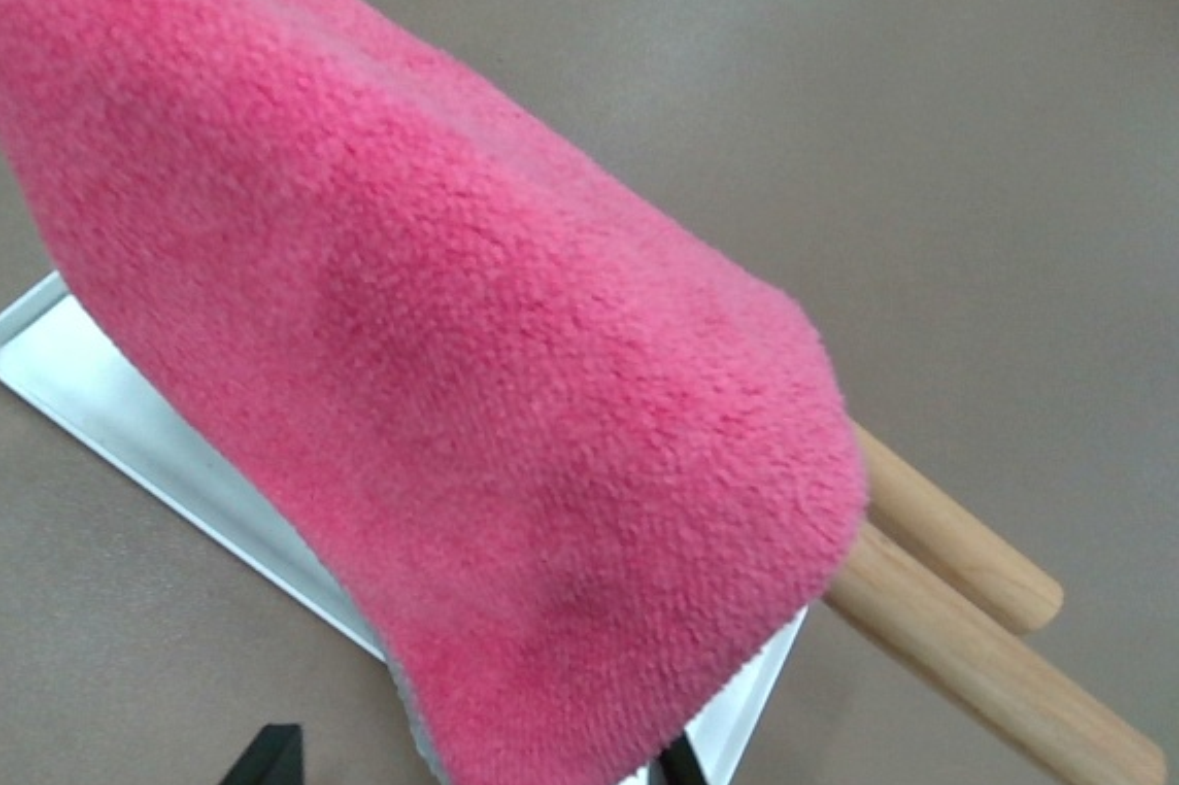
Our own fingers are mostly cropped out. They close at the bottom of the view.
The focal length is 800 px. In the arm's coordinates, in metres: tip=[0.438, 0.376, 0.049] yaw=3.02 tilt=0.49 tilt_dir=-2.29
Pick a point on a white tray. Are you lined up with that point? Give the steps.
White tray: at (46, 349)
Going straight down, the gripper lands at: (475, 757)
Offset right in the image ≈ -0.110 m
Offset up in the image ≈ 0.106 m
Image right, in the arm's axes = (cos(yaw), sin(yaw)) = (cos(3.02), sin(3.02)) = (-0.993, 0.121)
Image up, in the arm's axes = (-sin(yaw), cos(yaw)) = (-0.121, -0.993)
Move = offset right × image right + offset up × image up = -0.110 × (-0.993, 0.121) + 0.106 × (-0.121, -0.993) = (0.096, -0.119) m
New position = tip + move = (0.438, 0.376) + (0.096, -0.119) = (0.534, 0.257) m
Distance to move = √(0.096² + (-0.119)²) = 0.153 m
Lined up (within 0.02 m)? 0.153 ≥ 0.02, so no
